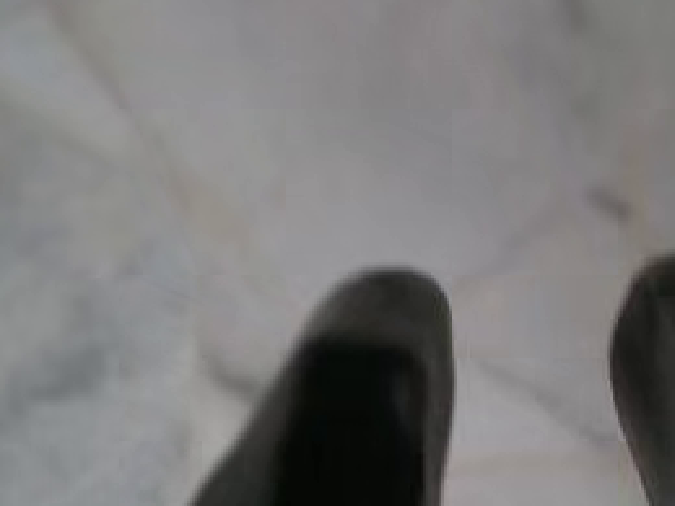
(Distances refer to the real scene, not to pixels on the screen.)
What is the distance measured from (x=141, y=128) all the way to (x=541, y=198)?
262 millimetres

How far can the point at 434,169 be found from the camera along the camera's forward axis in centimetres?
66.7

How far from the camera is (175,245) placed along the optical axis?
2.282ft

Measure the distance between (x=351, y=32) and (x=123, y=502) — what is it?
13.10 inches

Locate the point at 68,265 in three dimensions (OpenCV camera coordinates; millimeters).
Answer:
(-171, 8, 708)

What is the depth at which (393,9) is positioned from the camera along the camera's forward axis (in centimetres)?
67.7

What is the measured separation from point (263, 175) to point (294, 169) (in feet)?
0.067

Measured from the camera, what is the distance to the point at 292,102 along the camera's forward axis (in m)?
0.686

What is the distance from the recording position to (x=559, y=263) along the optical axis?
65.1cm

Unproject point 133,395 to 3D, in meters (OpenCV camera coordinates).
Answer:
(-0.128, 0.091, 0.696)

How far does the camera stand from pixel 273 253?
2.242 feet

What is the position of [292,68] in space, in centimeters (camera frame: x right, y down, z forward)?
(-2.8, -11.9, 68.8)

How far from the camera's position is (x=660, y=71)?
644 millimetres

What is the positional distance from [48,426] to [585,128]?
1.286ft

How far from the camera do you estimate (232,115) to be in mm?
693

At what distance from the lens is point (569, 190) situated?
65.1cm

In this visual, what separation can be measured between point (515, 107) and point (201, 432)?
28.6 cm
